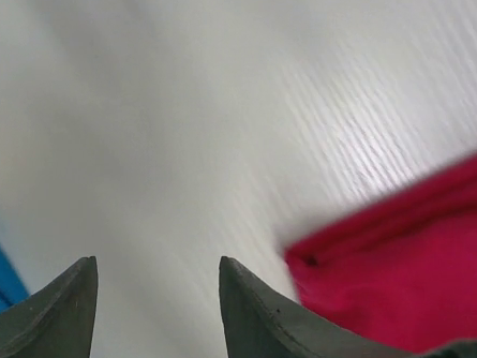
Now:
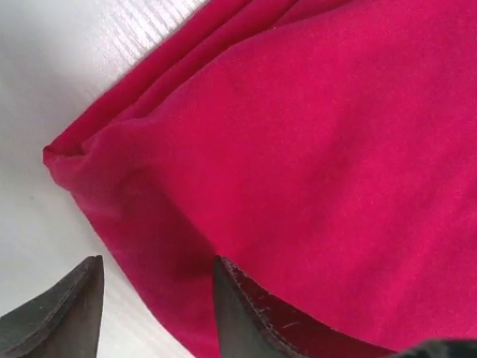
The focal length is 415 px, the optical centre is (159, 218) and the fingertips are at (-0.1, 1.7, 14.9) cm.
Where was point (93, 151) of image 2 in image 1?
[323, 268]
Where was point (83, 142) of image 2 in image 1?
[316, 254]
